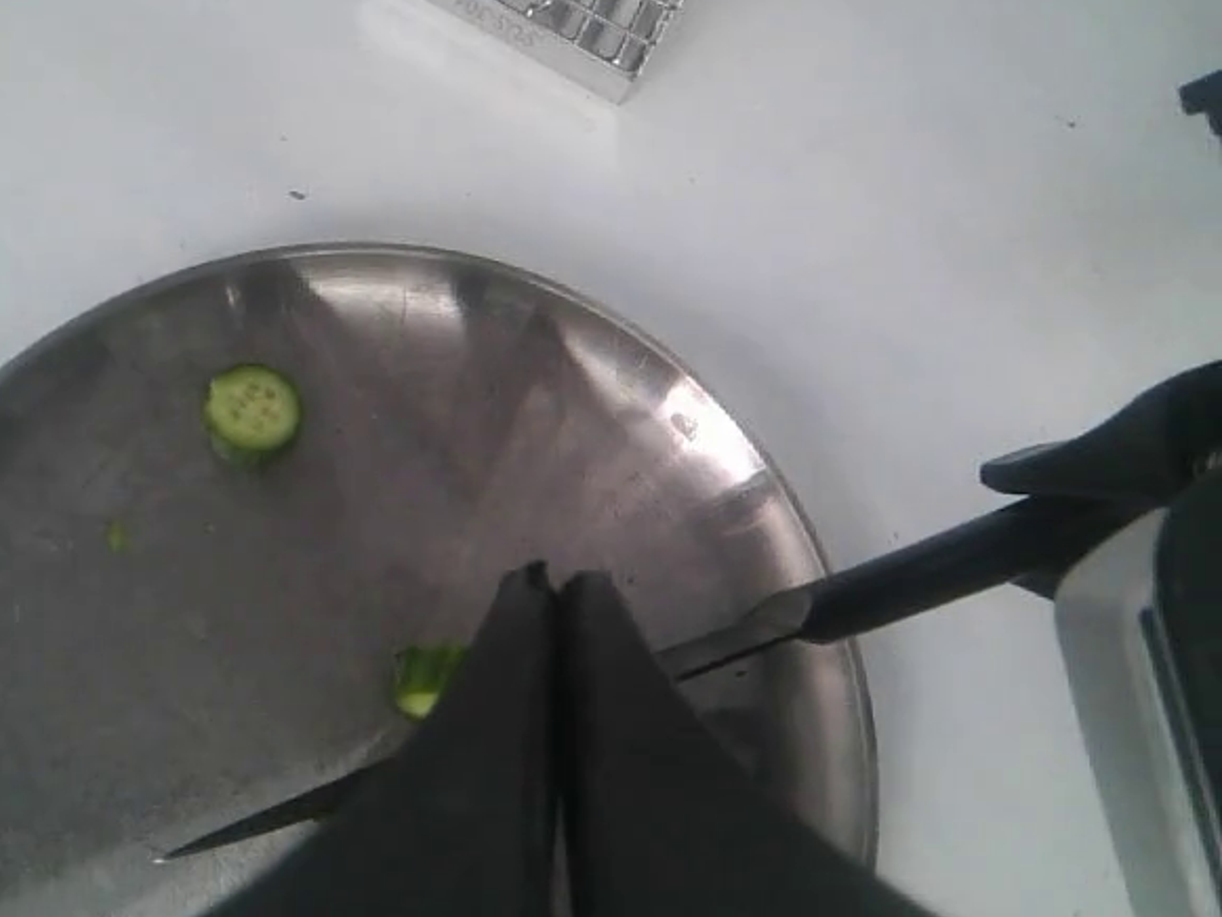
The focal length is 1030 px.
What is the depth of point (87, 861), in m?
0.24
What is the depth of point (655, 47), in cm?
37.3
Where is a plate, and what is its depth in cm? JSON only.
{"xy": [463, 396], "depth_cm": 31.1}
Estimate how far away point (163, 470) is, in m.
0.28
